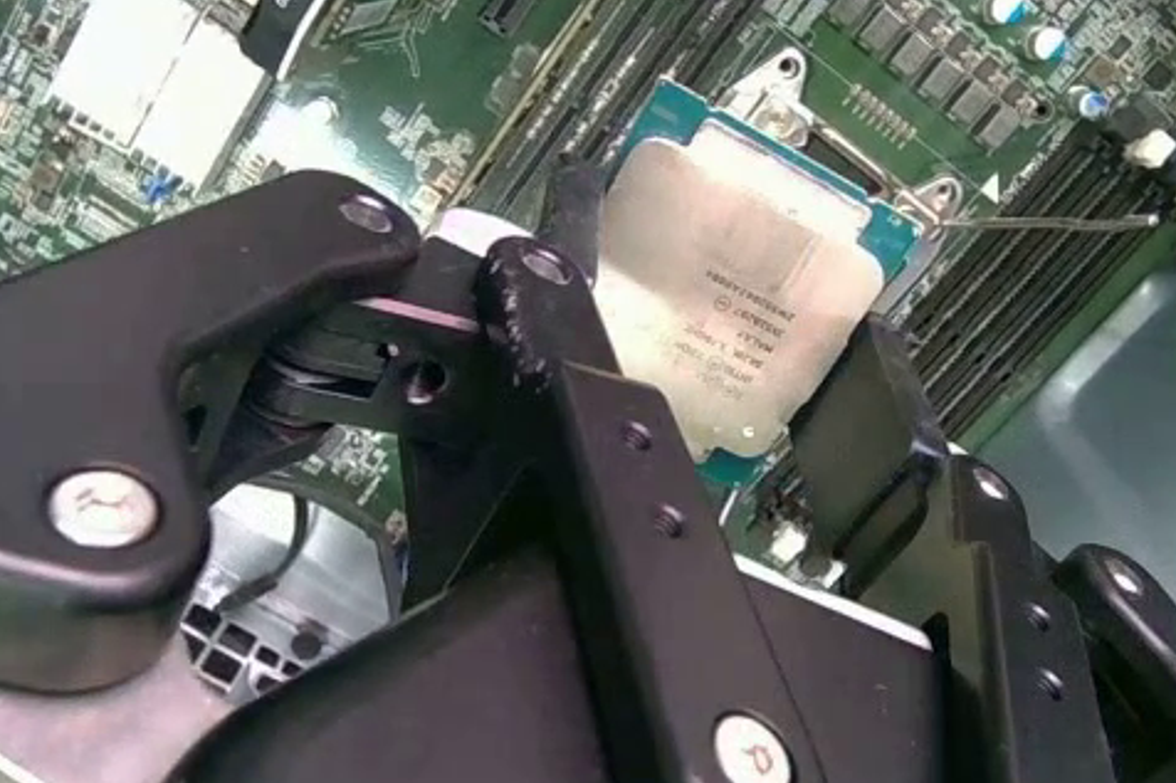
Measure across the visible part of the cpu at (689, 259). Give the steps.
Real size ≈ 4.3 cm
Edges: (601, 198), (834, 361)
Apparent size = √((834 − 601)² + (361 − 198)²) = 284 px
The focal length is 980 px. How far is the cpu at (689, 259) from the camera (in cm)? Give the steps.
Depth = focal length × real size ÷ apparent size = 980 × 4.3 ÷ 284 = 14.8 cm
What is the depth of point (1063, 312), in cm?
28.1
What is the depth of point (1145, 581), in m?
0.113
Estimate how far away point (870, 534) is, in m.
0.126
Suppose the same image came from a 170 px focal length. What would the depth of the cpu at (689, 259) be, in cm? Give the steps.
Depth = focal length × real size ÷ apparent size = 170 × 4.3 ÷ 284 = 2.6 cm
